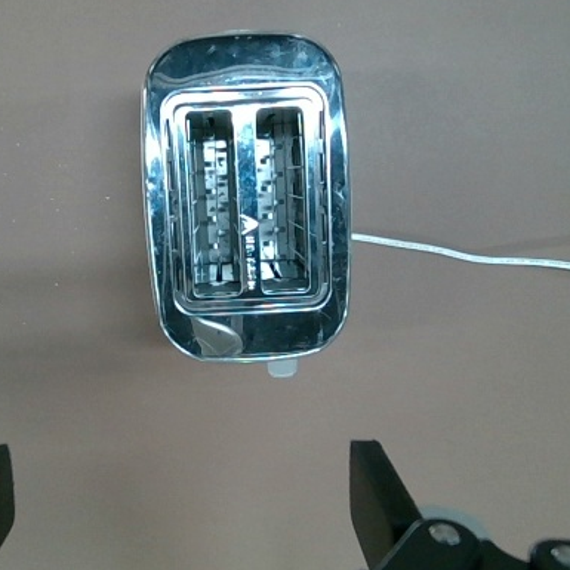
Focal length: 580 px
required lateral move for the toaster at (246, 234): right
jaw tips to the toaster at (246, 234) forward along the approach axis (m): 0.277
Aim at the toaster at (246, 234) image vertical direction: up
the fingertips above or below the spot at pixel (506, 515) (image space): above
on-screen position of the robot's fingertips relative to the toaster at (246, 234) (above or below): below
